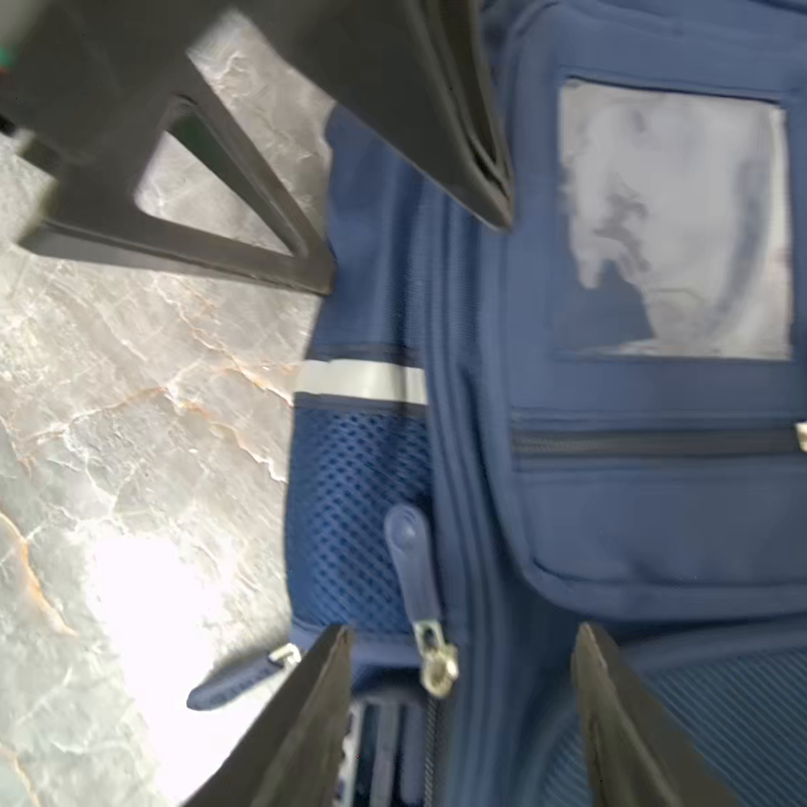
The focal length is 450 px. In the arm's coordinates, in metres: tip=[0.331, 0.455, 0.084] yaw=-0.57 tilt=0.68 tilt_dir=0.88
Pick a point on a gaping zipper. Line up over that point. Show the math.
Gaping zipper: at (408, 536)
Where the gripper would land: (444, 629)
Error right in the image ≈ -0.009 m
Error up in the image ≈ 0.022 m
Image right, in the arm's axes = (cos(yaw), sin(yaw)) = (cos(-0.57), sin(-0.57)) = (0.842, -0.540)
Image up, in the arm's axes = (-sin(yaw), cos(yaw)) = (0.540, 0.842)
Move = error right × image right + error up × image up = -0.009 × (0.842, -0.540) + 0.022 × (0.540, 0.842) = (0.004, 0.023) m
Target = tip + move = (0.331, 0.455) + (0.004, 0.023) = (0.335, 0.478) m
Distance to move = √(0.004² + 0.023²) = 0.023 m
Lined up to begin with (within 0.02 m)? 0.023 ≥ 0.02, so no
